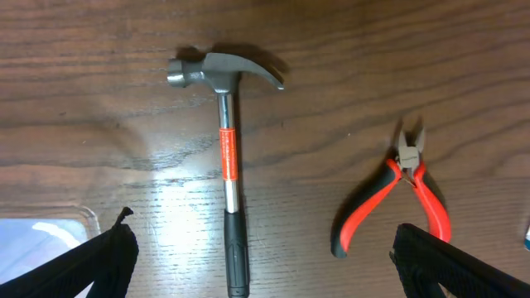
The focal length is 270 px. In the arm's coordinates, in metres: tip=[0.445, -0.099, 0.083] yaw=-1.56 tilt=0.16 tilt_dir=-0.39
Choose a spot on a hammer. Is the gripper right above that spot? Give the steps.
Hammer: pixel (214, 71)
Where the gripper would land: (254, 162)
Gap right in the picture ≈ -0.023 m
Gap up in the picture ≈ 0.059 m
Picture right, in the arm's axes = (cos(yaw), sin(yaw)) = (cos(-1.56), sin(-1.56)) = (0.011, -1.000)
Picture up, in the arm's axes = (-sin(yaw), cos(yaw)) = (1.000, 0.011)
Move = gap right * picture right + gap up * picture up = -0.023 * (0.011, -1.000) + 0.059 * (1.000, 0.011) = (0.059, 0.024) m
Target = tip + move = (0.445, -0.099) + (0.059, 0.024) = (0.504, -0.075) m
Length of the move = sqrt(0.059^2 + 0.024^2) = 0.064 m
Lined up (within 0.02 m)? 0.064 >= 0.02, so no
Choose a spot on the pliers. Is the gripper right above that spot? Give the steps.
Pliers: pixel (403, 166)
Where the gripper would land: (254, 162)
Gap right in the picture ≈ 0.098 m
Gap up in the picture ≈ 0.000 m
Picture right, in the arm's axes = (cos(yaw), sin(yaw)) = (cos(-1.56), sin(-1.56)) = (0.011, -1.000)
Picture up, in the arm's axes = (-sin(yaw), cos(yaw)) = (1.000, 0.011)
Move = gap right * picture right + gap up * picture up = 0.098 * (0.011, -1.000) + 0.000 * (1.000, 0.011) = (0.001, -0.098) m
Target = tip + move = (0.445, -0.099) + (0.001, -0.098) = (0.446, -0.197) m
Length of the move = sqrt(0.001^2 + (-0.098)^2) = 0.098 m
Lined up (within 0.02 m)? 0.098 >= 0.02, so no
